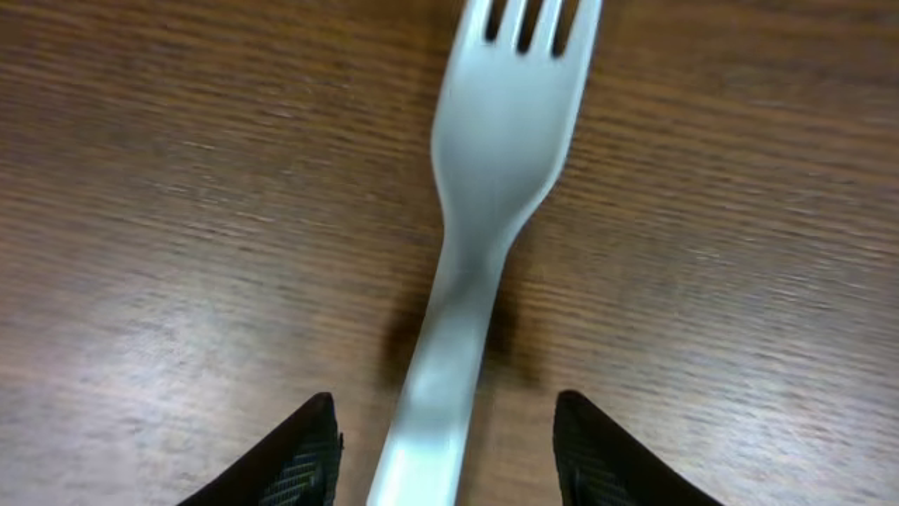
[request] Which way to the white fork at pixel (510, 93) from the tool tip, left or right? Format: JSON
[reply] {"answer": "right"}
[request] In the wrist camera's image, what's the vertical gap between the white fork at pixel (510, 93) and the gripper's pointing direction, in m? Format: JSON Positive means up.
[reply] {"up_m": 0.062}
